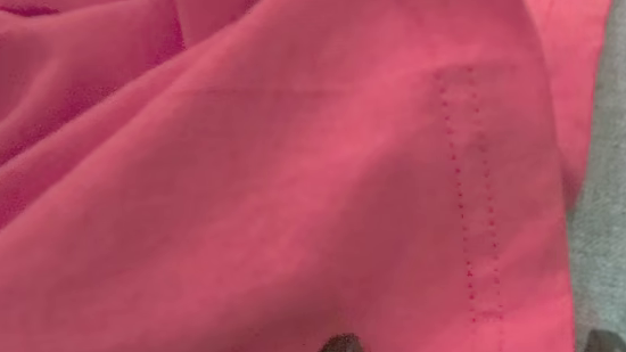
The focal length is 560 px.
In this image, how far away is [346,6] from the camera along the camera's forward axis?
103 mm

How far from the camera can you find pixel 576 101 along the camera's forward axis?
11.7 centimetres

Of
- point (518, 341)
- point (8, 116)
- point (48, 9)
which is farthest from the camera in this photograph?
point (48, 9)

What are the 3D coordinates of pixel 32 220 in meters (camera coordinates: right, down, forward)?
(-0.040, 0.007, 0.096)

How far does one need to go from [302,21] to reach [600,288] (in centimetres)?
6.9

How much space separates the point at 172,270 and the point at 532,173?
0.200 feet

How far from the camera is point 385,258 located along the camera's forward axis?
96 millimetres

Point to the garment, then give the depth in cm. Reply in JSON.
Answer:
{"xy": [133, 193], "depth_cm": 9.6}

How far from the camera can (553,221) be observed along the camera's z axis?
0.09 m

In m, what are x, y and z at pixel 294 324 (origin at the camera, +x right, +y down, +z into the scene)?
(-0.004, 0.025, 0.098)

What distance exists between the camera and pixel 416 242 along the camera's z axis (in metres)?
0.10

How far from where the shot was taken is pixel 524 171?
95 millimetres

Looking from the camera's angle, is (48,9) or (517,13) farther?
(48,9)

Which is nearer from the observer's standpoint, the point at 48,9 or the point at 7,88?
the point at 7,88

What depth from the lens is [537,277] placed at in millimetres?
91

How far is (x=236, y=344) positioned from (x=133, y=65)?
0.05 metres

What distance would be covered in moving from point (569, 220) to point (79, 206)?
84 mm

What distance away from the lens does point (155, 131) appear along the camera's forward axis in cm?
9.7
